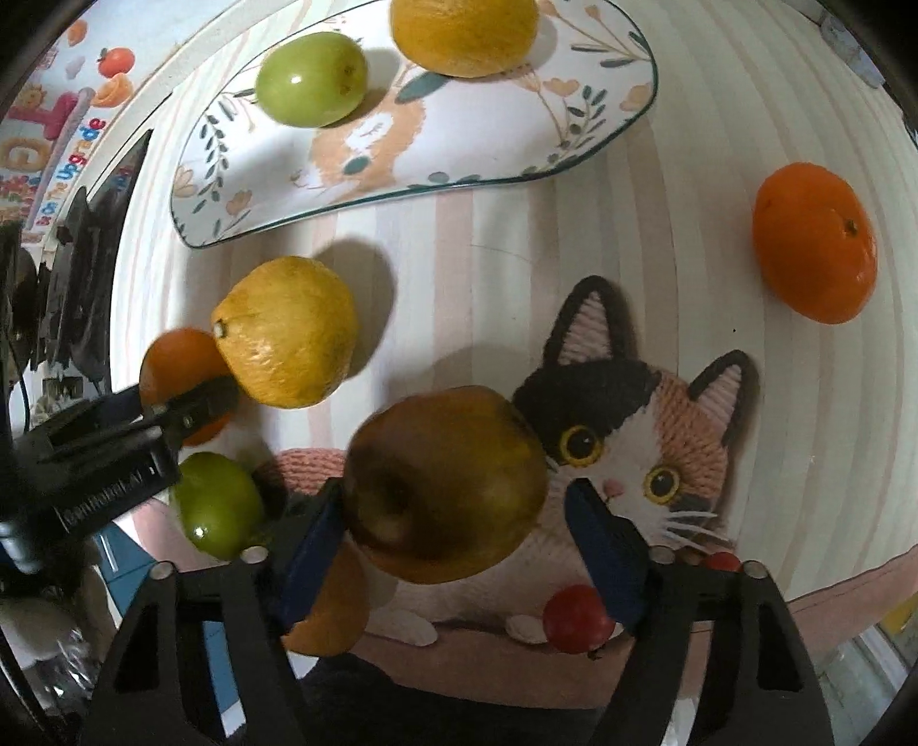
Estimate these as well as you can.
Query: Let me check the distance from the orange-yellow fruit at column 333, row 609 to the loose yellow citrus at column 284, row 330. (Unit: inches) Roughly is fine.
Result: 4 in
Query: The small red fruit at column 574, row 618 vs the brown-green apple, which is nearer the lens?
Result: The brown-green apple
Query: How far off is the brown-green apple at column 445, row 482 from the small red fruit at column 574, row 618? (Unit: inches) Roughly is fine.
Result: 3 in
